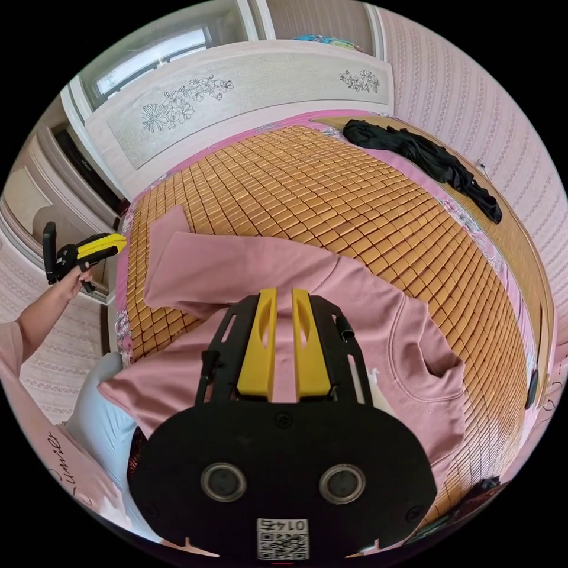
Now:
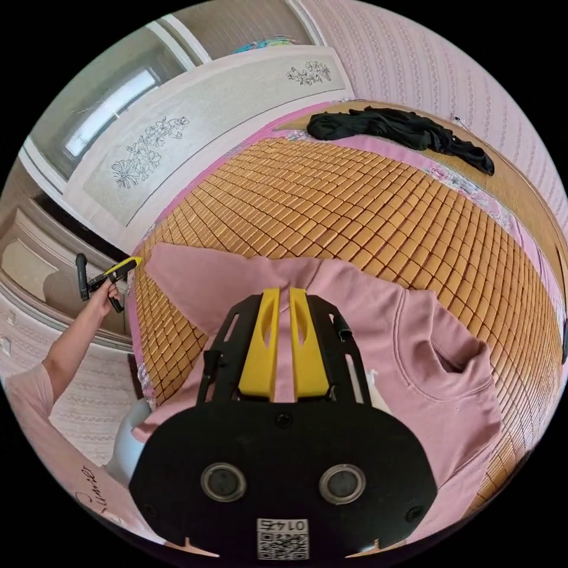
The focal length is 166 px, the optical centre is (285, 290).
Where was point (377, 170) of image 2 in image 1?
[398, 186]
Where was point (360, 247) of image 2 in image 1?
[371, 244]
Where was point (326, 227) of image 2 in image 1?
[345, 219]
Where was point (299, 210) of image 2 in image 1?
[323, 198]
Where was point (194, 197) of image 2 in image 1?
[217, 159]
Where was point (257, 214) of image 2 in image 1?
[282, 190]
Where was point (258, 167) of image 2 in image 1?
[289, 148]
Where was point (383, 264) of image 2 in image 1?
[387, 264]
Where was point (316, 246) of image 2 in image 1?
[334, 232]
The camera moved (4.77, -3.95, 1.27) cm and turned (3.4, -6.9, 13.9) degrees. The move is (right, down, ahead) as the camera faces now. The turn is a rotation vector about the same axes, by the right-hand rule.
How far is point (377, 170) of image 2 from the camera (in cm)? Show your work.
Match in image 1: (398, 186)
Lens distortion: too large to triangulate
Depth ≈ 31.3 cm
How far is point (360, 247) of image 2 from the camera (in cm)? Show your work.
Match in image 1: (371, 244)
Lens distortion: too large to triangulate
Depth ≈ 25.9 cm
